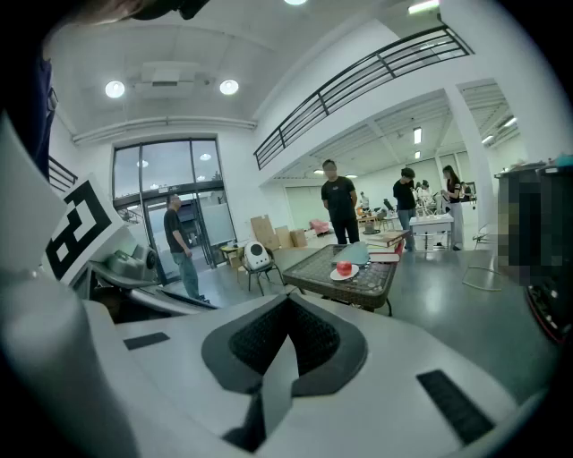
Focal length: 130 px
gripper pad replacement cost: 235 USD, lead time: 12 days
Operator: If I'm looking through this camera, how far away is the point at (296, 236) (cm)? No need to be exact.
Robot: 470 cm
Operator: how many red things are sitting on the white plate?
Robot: There's one red item on the plate.
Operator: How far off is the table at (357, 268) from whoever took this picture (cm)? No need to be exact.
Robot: 64 cm
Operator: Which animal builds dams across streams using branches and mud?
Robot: Beavers build dams out of branches and mud.
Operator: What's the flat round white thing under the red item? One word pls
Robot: Plate
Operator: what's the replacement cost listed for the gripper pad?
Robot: The listed replacement cost is 235 USD.
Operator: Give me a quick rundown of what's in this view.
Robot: It's a bright, high-ceilinged indoor workspace with large glass doors and a railed upper level. A few people are standing around, and there's a dark table in the middle with some items on it. The dark jaws of a gripper fill the near foreground.
